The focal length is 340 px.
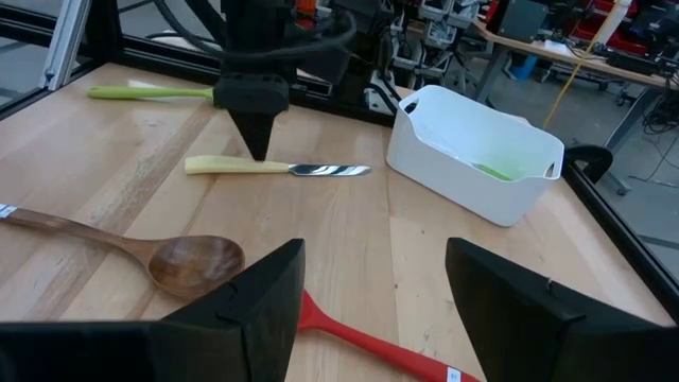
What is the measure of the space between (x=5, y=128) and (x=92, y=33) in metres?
0.200

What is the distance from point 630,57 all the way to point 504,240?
7.820 ft

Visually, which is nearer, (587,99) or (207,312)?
(207,312)

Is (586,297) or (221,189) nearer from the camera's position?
(586,297)

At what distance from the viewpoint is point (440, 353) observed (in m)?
0.265

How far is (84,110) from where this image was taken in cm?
40.0

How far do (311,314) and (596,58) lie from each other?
2473mm

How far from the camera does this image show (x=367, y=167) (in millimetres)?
441

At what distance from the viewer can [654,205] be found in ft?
8.026

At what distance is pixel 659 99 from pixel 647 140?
1266mm

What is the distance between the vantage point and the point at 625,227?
17.10 inches

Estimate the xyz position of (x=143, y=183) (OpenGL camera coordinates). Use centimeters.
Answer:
(-19.3, 1.0, -33.3)

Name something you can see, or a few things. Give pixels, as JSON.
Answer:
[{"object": "white bin", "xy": [473, 154]}]

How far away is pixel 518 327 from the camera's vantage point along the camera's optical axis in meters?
0.070

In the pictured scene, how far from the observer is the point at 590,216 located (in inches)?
18.59

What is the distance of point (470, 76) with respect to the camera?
3084mm

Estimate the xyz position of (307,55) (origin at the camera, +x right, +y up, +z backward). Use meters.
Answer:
(-0.031, 0.122, -0.305)

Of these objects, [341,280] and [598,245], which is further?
[598,245]
